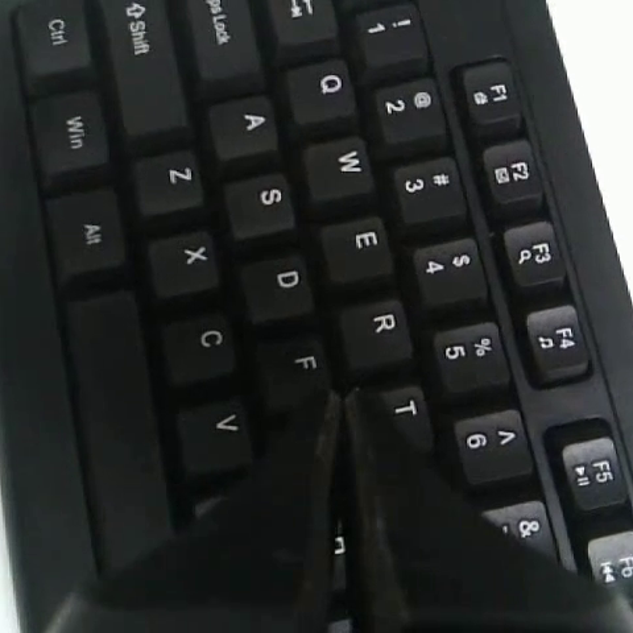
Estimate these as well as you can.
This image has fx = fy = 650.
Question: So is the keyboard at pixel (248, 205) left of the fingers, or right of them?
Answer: Left.

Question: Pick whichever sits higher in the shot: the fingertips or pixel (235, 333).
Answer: Pixel (235, 333).

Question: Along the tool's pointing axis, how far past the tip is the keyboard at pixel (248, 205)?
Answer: 0.042 meters.

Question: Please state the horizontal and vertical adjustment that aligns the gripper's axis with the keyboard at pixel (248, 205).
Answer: Left by 0.020 meters and up by 0.041 meters.

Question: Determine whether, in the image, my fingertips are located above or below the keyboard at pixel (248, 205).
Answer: Below.

